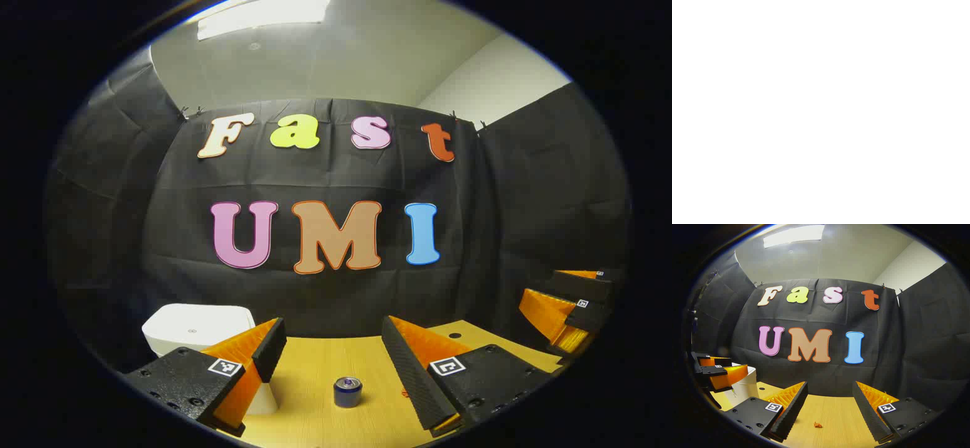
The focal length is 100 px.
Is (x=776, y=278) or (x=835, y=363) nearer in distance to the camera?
(x=835, y=363)

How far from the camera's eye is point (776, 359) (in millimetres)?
822

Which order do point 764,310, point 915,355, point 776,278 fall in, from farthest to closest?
point 776,278
point 764,310
point 915,355

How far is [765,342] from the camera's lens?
864mm

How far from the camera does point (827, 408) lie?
0.520 metres

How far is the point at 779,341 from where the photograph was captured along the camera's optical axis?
0.860 meters

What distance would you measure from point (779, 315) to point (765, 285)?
2.798ft

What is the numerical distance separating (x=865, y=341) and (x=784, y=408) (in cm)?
85.4

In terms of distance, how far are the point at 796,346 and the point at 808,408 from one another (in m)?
0.555

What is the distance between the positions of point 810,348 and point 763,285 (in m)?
1.388

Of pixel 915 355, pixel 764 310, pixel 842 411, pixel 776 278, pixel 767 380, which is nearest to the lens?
pixel 842 411

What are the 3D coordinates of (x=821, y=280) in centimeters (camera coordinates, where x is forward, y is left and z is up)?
(112.1, 0.9, 81.2)

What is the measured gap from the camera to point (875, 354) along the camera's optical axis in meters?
0.772

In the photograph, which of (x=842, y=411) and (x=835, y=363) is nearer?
(x=842, y=411)

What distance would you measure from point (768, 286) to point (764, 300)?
1.138ft

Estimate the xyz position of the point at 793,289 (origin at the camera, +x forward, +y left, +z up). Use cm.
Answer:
(108.3, 33.4, 64.1)

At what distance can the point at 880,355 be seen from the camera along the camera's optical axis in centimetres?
76.6

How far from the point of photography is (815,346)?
824mm

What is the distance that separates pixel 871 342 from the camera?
0.807 metres

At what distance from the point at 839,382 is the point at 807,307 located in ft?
2.737

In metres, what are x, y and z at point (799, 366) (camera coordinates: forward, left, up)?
(0.797, 0.177, -0.277)

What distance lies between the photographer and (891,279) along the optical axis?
3.853ft

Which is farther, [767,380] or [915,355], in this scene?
[767,380]
